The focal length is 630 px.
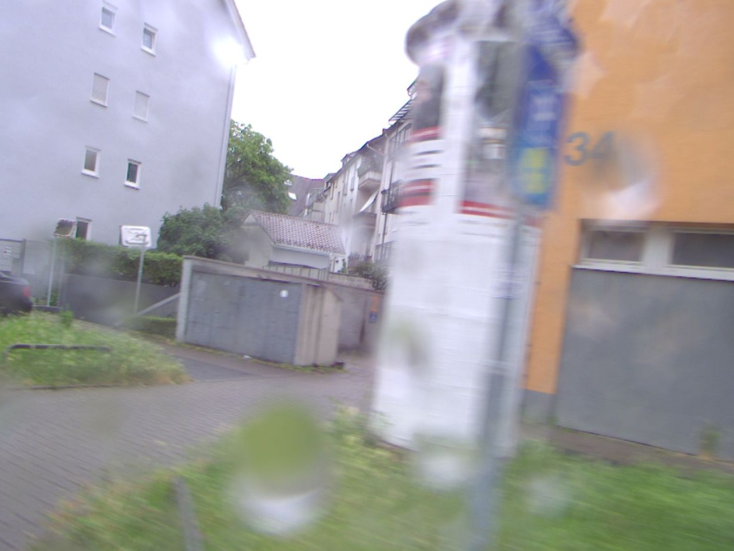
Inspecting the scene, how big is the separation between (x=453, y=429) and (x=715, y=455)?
4.97m

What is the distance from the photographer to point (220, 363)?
36.9 feet

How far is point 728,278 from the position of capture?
8489mm

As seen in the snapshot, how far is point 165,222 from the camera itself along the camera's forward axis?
82.1ft

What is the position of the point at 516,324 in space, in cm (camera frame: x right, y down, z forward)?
(79, 25, 331)

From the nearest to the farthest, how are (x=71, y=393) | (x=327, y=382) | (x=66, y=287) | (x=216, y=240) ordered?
(x=71, y=393), (x=327, y=382), (x=66, y=287), (x=216, y=240)

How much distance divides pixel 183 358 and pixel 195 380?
2.32 meters

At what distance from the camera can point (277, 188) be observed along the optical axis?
51840 millimetres

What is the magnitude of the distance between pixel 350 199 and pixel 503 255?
5039cm

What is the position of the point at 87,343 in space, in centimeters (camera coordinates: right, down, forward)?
(-373, 87, 826)

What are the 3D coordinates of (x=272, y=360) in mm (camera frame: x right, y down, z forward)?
(-1879, 1625, 12273)

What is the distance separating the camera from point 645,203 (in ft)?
30.0

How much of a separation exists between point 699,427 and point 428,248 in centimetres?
538

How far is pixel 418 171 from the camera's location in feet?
18.9

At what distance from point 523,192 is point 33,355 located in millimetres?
6869

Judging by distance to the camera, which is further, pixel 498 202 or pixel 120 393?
pixel 120 393

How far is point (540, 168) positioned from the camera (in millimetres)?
3325

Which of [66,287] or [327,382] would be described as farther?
[66,287]

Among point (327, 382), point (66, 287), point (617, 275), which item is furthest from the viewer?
point (66, 287)

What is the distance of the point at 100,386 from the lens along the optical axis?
7.82 metres

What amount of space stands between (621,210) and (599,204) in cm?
33

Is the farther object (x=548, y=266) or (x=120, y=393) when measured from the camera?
(x=548, y=266)

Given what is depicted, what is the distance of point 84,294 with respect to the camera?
1829 centimetres
